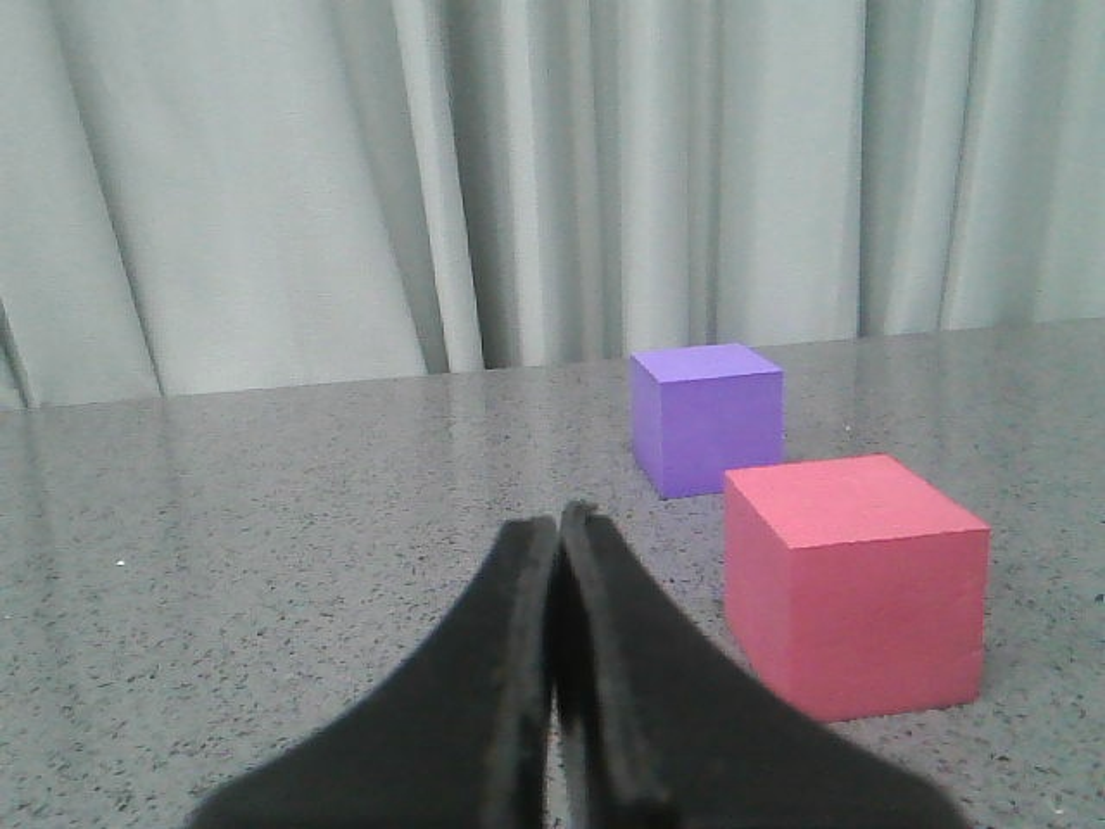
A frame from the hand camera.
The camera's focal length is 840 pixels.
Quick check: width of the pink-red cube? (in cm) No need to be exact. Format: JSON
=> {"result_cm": 8}
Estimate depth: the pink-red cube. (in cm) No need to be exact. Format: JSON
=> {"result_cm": 24}
